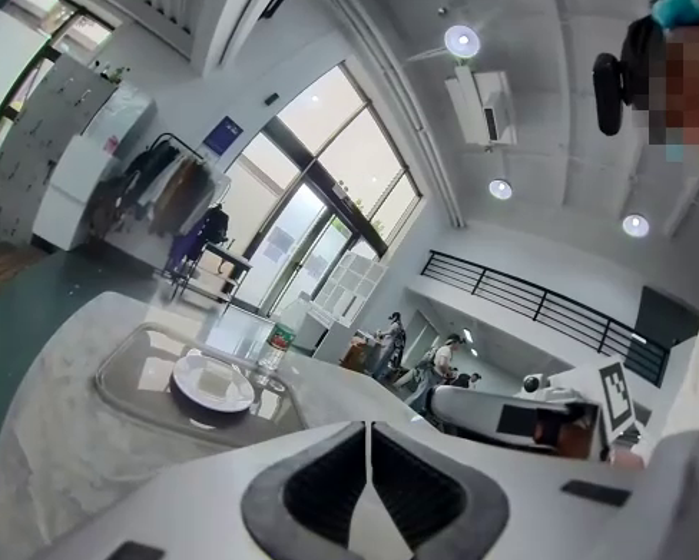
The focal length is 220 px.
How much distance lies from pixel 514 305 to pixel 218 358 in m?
5.20

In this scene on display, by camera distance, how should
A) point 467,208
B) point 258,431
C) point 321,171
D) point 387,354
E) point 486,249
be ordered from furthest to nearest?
point 467,208 → point 486,249 → point 387,354 → point 321,171 → point 258,431

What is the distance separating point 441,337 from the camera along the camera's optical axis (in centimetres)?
641.4

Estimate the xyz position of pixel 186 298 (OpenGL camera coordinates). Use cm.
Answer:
(-211.2, -18.1, -246.7)

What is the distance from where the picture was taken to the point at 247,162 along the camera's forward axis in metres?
2.92

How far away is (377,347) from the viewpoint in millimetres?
4587

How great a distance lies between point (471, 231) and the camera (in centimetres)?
532.8

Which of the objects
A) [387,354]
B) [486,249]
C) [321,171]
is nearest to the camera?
[321,171]

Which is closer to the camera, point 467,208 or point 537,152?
point 537,152

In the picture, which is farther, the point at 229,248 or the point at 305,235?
the point at 305,235

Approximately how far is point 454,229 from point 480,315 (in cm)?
270.3

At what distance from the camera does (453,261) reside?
5.23 meters

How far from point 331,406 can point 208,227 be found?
2651mm

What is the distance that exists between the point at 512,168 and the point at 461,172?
133.8 cm

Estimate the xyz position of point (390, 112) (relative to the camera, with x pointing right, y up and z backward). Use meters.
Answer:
(0.714, 3.233, -3.642)

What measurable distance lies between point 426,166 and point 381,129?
132.8 cm

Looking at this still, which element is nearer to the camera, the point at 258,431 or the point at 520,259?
the point at 258,431

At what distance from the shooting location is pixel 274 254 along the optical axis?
11.609 ft

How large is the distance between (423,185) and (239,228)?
4153mm

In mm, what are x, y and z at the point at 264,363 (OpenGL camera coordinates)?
(-227, -212, -521)

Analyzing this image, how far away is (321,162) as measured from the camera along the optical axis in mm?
3564

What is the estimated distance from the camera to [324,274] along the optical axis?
421.5 cm

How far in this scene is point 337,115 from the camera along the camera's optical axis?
342.7cm
